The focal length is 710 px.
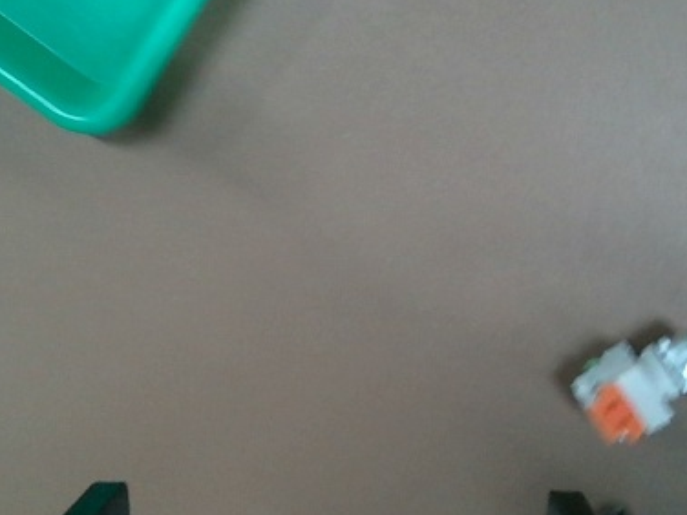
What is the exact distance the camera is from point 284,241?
0.37 m

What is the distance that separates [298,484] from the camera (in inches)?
16.25

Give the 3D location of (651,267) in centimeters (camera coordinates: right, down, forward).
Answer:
(15.8, 0.5, 35.5)

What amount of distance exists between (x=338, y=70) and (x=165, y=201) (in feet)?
0.36

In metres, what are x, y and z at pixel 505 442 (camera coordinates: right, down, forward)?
(0.091, 0.104, 0.393)

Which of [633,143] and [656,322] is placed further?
[656,322]

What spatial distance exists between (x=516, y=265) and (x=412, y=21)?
0.433ft

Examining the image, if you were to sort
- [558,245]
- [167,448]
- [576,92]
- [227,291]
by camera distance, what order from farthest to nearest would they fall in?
[167,448]
[227,291]
[558,245]
[576,92]

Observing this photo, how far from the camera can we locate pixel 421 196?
355 mm

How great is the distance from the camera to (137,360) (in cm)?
39.7

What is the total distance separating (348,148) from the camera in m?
0.35

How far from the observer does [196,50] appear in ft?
1.13

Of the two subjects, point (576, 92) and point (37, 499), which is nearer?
point (576, 92)

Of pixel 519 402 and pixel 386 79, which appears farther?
pixel 519 402

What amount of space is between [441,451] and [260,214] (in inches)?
6.60

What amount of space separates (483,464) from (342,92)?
8.68 inches

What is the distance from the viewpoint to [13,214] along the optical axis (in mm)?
378

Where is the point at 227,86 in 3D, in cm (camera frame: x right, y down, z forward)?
(-5.6, -8.3, 34.7)

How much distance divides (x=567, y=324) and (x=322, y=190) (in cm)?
14.6

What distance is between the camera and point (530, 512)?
0.41 meters

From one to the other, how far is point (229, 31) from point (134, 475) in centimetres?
25.8

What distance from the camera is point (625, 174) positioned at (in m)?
0.34

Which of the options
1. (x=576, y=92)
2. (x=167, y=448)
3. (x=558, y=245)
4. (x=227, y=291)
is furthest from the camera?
(x=167, y=448)
